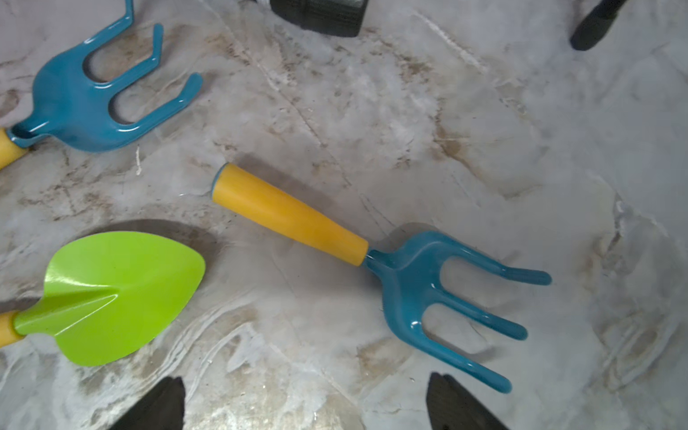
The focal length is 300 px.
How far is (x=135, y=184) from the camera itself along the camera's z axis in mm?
182

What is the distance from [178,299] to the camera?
0.168 meters

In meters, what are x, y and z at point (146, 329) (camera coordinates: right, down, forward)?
(-0.119, 0.064, 0.166)

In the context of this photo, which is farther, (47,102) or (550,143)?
(550,143)

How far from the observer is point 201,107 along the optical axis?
19.6cm

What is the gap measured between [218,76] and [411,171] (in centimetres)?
14.9

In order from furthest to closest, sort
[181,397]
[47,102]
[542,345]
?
[542,345]
[47,102]
[181,397]

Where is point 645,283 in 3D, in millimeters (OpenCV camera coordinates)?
(214, 47, 243)

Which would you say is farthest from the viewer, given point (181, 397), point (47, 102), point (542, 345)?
point (542, 345)

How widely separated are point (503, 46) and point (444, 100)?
0.064m

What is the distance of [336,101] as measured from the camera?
0.704 ft

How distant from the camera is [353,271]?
203 mm

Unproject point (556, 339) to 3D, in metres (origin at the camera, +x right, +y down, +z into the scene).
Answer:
(0.145, 0.081, 0.225)

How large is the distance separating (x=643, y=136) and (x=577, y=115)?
5.4 cm

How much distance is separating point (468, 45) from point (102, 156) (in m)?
0.270

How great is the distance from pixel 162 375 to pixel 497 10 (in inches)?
13.35

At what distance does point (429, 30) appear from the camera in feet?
0.770

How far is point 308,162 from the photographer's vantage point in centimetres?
20.6

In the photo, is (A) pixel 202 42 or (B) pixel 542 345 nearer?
(A) pixel 202 42

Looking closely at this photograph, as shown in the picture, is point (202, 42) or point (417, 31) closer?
point (202, 42)

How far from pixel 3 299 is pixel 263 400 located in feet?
0.564

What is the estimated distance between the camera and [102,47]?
0.187 metres

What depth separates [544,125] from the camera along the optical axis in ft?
0.797
